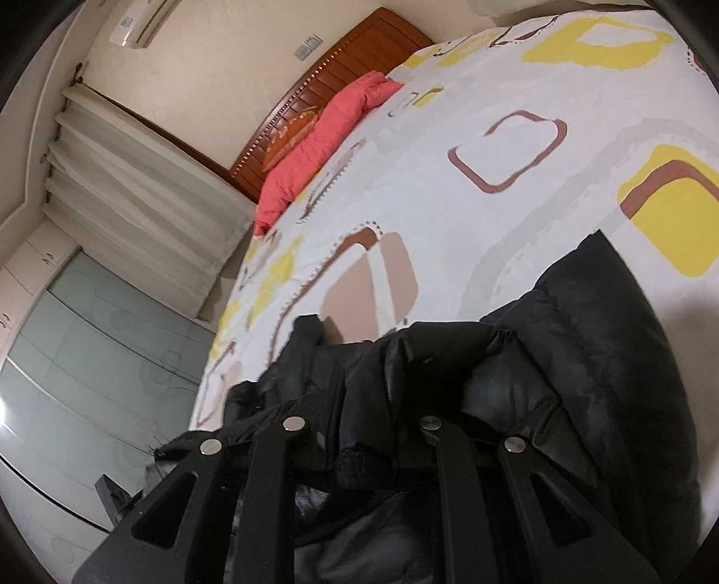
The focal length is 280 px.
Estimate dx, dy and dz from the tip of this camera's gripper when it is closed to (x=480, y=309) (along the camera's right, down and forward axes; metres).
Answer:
(0.067, -0.033, 0.024)

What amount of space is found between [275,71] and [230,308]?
1.271 metres

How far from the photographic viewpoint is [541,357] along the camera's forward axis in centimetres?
9.1

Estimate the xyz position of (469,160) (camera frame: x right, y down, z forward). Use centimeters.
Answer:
(10.3, -13.9, 23.1)

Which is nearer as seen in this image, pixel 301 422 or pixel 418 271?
pixel 301 422

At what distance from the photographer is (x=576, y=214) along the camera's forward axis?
121 mm

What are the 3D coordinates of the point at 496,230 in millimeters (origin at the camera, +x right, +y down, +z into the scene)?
(90, -49, 169)

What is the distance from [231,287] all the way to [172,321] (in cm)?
71.2

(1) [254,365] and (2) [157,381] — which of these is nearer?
(1) [254,365]

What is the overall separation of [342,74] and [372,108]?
55.5cm

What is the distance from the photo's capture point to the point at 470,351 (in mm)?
98

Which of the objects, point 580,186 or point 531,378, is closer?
point 531,378

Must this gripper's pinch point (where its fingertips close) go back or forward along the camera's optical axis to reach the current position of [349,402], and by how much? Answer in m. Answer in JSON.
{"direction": "back", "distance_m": 0.047}

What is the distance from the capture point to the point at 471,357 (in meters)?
0.098

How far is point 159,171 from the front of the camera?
49.61 inches

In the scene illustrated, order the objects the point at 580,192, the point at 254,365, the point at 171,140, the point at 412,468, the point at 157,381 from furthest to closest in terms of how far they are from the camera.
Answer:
the point at 157,381
the point at 171,140
the point at 254,365
the point at 580,192
the point at 412,468

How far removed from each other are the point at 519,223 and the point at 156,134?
189.7 centimetres

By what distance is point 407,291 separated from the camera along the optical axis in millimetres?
216

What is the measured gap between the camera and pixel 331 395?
87 millimetres

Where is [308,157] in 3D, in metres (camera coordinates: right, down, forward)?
(-0.214, -0.557, 0.953)

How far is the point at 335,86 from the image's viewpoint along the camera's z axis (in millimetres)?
1097

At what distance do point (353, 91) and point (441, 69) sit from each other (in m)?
0.397

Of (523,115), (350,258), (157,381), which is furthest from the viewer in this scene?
(157,381)

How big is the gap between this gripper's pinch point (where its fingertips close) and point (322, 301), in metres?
0.207

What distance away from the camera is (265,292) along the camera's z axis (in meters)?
0.576

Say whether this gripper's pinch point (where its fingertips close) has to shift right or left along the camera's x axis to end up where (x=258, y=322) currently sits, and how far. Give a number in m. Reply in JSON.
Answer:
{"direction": "left", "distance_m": 0.208}

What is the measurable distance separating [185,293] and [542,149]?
2380 mm
